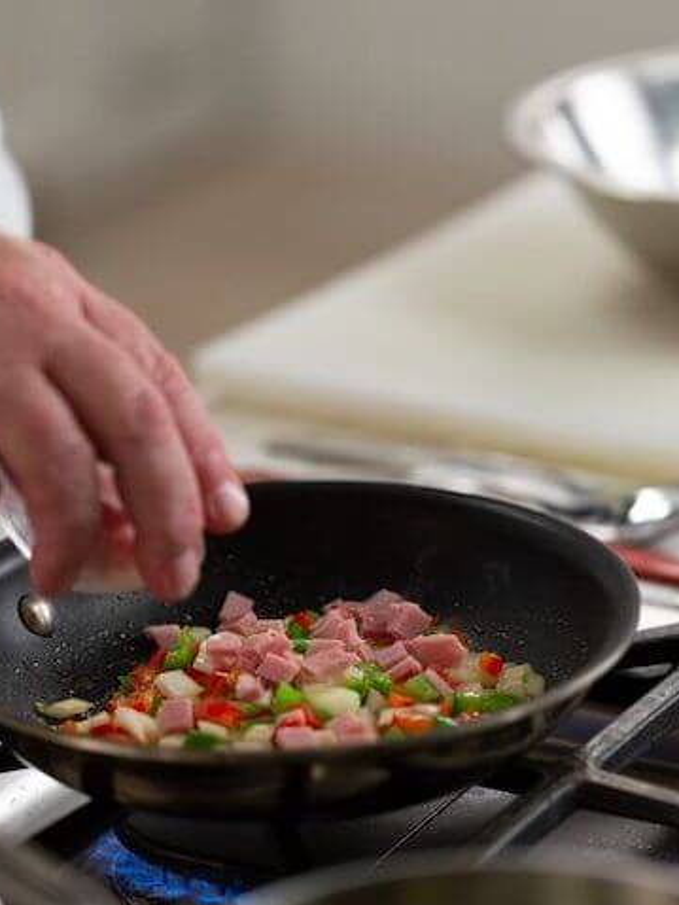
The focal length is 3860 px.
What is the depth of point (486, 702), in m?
1.199
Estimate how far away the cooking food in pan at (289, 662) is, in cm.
120.4
